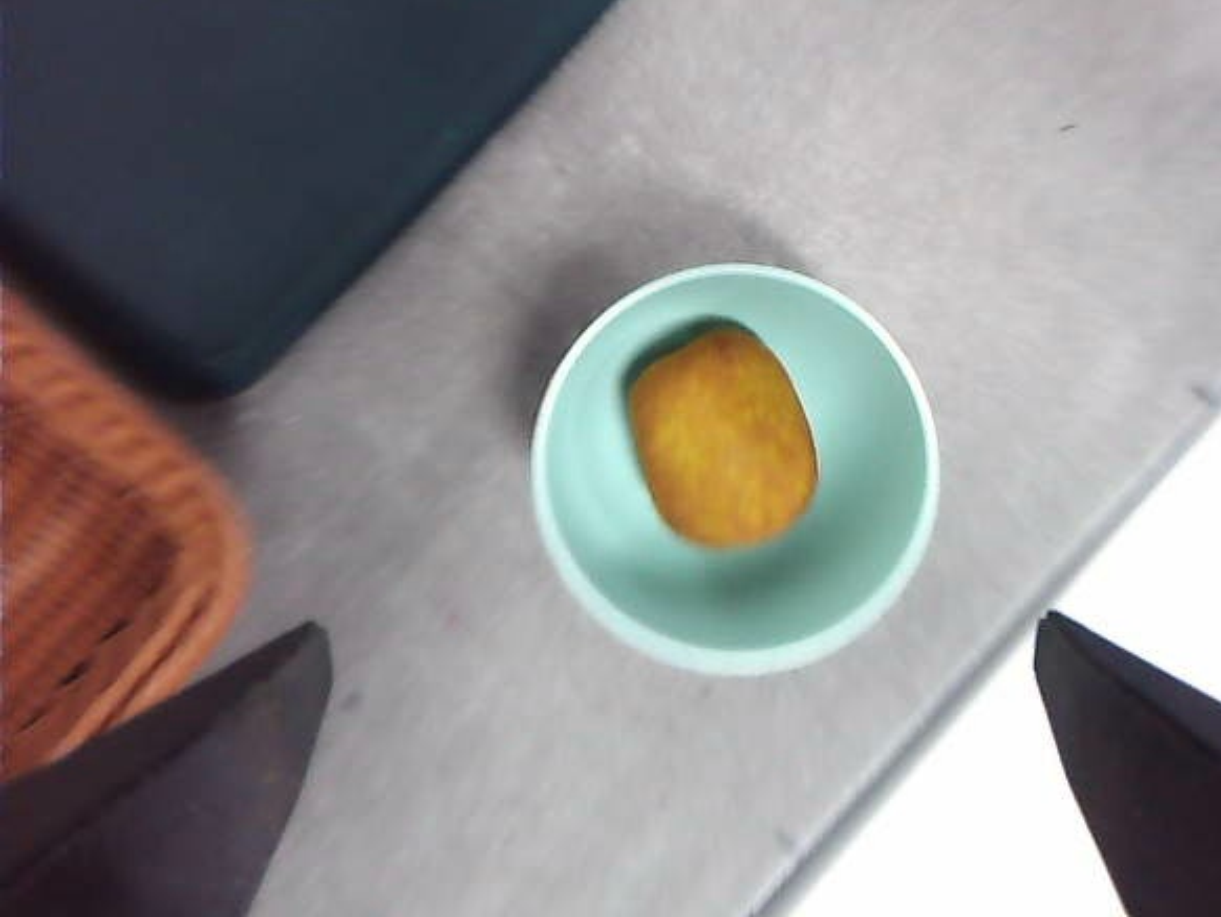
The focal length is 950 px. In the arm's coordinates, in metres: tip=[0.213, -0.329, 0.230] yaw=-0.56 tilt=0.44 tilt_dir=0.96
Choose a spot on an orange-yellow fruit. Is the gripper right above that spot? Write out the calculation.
Orange-yellow fruit: at (716, 408)
Where the gripper would land: (676, 550)
Offset right in the image ≈ 0.013 m
Offset up in the image ≈ 0.046 m
Image right, in the arm's axes = (cos(yaw), sin(yaw)) = (cos(-0.56), sin(-0.56)) = (0.847, -0.531)
Image up, in the arm's axes = (-sin(yaw), cos(yaw)) = (0.531, 0.847)
Move = offset right · image right + offset up · image up = 0.013 · (0.847, -0.531) + 0.046 · (0.531, 0.847) = (0.035, 0.032) m
Goal = tip + move = (0.213, -0.329) + (0.035, 0.032) = (0.248, -0.297) m
Length of the move = √(0.035² + 0.032²) = 0.047 m
Lined up (within 0.02 m)? 0.047 ≥ 0.02, so no
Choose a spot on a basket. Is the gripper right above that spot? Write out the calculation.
Basket: at (122, 534)
Where the gripper would land: (676, 550)
Offset right in the image ≈ -0.181 m
Offset up in the image ≈ 0.007 m
Image right, in the arm's axes = (cos(yaw), sin(yaw)) = (cos(-0.56), sin(-0.56)) = (0.847, -0.531)
Image up, in the arm's axes = (-sin(yaw), cos(yaw)) = (0.531, 0.847)
Move = offset right · image right + offset up · image up = -0.181 · (0.847, -0.531) + 0.007 · (0.531, 0.847) = (-0.150, 0.102) m
Goal = tip + move = (0.213, -0.329) + (-0.150, 0.102) = (0.063, -0.227) m
Length of the move = √((-0.150)² + 0.102²) = 0.181 m
Lined up (within 0.02 m)? 0.181 ≥ 0.02, so no
